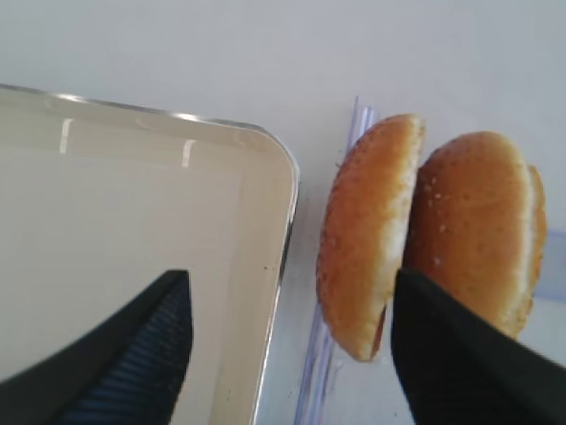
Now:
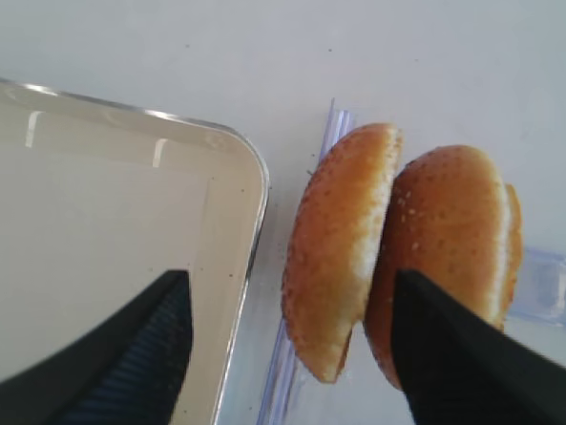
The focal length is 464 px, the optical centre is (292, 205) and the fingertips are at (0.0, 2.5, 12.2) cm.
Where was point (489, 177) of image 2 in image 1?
[511, 159]
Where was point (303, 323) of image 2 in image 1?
[338, 303]
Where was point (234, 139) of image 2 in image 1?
[263, 137]
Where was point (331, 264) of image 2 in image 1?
[363, 245]
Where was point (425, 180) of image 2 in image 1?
[449, 165]
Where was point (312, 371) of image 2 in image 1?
[348, 351]
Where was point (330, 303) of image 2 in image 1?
[363, 282]
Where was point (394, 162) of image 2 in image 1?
[419, 149]
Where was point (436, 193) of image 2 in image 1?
[461, 177]
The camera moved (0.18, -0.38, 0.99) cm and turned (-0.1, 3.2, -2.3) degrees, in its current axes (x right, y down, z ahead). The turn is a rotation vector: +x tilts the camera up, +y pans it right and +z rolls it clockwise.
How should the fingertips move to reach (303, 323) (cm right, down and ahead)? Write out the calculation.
Match in image 1: (338, 303)
Lens distortion: small
Corrected for the turn = (338, 303) rotated by (0.1, -3.2, 2.3) degrees = (308, 303)
Parallax in y = 303 - 323 = -20 px
Pixels from centre = 303 - 205 = 98 px
Depth = (focal length · move down - pixels from centre · move ahead) / parallax = (464 · (-0.38) - 98 · 0.99) / (-20) = (-176.32 - 97.02) / (-20) = -273.34 / (-20) = 13.7 cm
Right of the camera = (x - centre x) · depth / focal length = (303 - 292) · 13.7 / 464 = 0.3 cm
Down from the camera = (y - centre y) · depth / focal length = (323 - 205) · 13.7 / 464 = 3.5 cm
Offset = (right, down, depth) - fingertips = (0.3, 3.5, 13.7) - (0.0, 2.5, 12.2) = (0.3, 1.0, 1.5) cm
Between the fingers? maybe
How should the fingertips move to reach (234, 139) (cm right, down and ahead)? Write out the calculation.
Match in image 1: (263, 137)
Lens distortion: small
Corrected for the turn = (263, 137) rotated by (0.1, -3.2, 2.3) degrees = (240, 134)
Parallax in x = 240 - 234 = 6 px, too small to triangulate
Estimated depth ≈ 22.7 cm
Right of the camera = (x - centre x) · depth / focal length = (234 - 292) · 22.7 / 464 = -2.8 cm
Down from the camera = (y - centre y) · depth / focal length = (139 - 205) · 22.7 / 464 = -3.2 cm
Offset = (right, down, depth) - fingertips = (-2.8, -3.2, 22.7) - (0.0, 2.5, 12.2) = (-2.8, -5.7, 10.5) cm
Between the fingers? no
